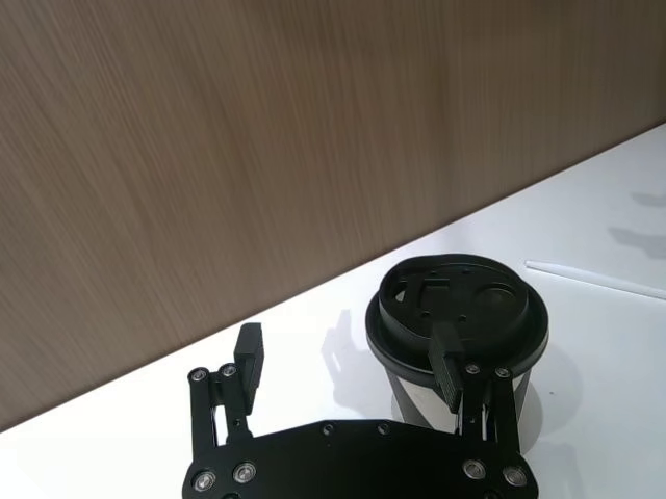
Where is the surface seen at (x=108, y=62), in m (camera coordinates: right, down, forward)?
(-0.150, -0.120, 0.270)

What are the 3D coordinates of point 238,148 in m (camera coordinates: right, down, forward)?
(-0.077, -0.077, 0.330)

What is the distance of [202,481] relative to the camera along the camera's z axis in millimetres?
104

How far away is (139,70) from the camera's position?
0.920 ft

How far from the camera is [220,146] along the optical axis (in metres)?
0.322

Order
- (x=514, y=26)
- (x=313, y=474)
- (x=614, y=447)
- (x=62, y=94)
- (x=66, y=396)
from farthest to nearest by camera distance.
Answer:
(x=514, y=26), (x=66, y=396), (x=62, y=94), (x=614, y=447), (x=313, y=474)

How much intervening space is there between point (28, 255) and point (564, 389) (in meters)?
0.362

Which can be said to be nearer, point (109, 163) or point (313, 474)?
point (313, 474)

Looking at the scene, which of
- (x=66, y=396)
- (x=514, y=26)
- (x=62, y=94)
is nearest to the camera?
(x=62, y=94)

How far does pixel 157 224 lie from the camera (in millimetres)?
317

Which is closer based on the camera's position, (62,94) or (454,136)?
(62,94)

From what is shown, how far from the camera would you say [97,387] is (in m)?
0.333

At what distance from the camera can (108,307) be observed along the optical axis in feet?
1.045

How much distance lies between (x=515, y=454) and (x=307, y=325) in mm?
266

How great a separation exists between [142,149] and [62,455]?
0.220 m

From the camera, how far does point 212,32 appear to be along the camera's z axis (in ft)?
0.970

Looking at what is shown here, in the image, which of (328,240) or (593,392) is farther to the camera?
(328,240)

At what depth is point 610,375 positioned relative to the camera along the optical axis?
0.817 ft

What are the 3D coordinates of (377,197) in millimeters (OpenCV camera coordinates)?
(43, -46, 412)

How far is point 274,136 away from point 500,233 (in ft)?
0.824

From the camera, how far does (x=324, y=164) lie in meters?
0.372

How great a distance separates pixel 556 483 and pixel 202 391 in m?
0.179

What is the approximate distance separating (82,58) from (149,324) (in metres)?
0.202
